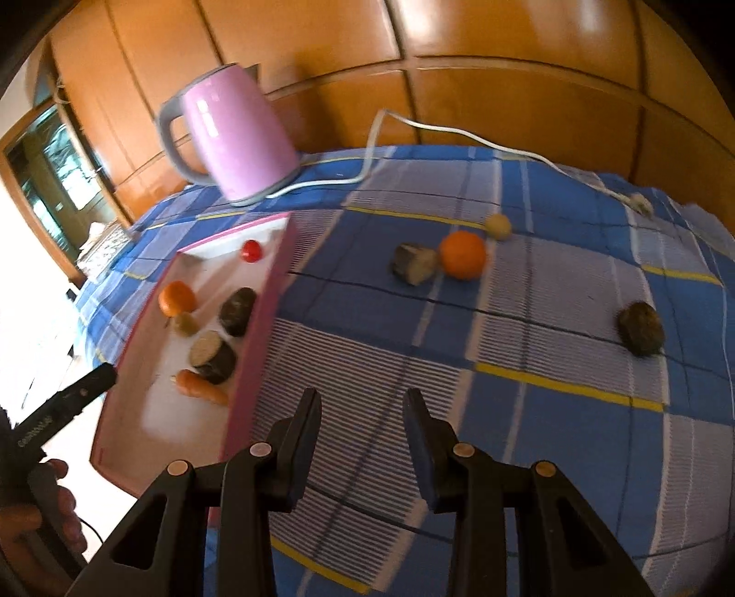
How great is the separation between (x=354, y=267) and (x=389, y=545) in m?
0.22

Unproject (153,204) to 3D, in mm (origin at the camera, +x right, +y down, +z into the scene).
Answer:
(-917, -513, 919)

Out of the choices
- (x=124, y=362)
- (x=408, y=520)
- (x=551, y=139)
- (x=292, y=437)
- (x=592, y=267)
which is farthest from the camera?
(x=551, y=139)

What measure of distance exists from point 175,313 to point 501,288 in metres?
0.31

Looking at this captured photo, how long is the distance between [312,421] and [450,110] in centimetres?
47.5

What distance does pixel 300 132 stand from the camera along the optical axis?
0.48 m

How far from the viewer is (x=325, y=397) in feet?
0.60

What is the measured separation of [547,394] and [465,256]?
0.380 ft

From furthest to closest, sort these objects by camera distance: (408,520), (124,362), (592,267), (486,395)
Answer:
(124,362), (592,267), (486,395), (408,520)

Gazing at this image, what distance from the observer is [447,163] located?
344 mm

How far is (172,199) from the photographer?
699mm

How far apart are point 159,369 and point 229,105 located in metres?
0.37

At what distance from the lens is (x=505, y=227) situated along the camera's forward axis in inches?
9.03

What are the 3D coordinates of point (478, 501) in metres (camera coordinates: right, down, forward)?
(0.029, 0.045, 0.055)

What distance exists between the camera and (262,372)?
0.668 feet

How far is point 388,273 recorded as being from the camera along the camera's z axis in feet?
0.79

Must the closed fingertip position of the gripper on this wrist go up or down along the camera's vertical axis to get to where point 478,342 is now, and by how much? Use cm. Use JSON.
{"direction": "up", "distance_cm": 2.1}

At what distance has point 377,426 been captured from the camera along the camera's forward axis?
0.536 feet

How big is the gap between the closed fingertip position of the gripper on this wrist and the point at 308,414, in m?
0.04

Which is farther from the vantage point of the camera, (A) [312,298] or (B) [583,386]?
(A) [312,298]

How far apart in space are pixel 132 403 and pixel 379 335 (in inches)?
10.50

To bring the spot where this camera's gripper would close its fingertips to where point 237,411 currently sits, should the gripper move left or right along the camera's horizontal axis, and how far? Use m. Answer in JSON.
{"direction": "left", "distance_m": 0.080}

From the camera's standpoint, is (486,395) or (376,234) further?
(376,234)

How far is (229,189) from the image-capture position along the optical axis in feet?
1.29

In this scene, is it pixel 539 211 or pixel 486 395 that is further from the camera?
pixel 539 211

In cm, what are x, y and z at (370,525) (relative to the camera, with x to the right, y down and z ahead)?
(0.5, 11.2, 12.5)

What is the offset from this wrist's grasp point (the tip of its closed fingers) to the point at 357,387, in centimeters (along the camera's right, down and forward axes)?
(-0.4, 0.7, 5.4)
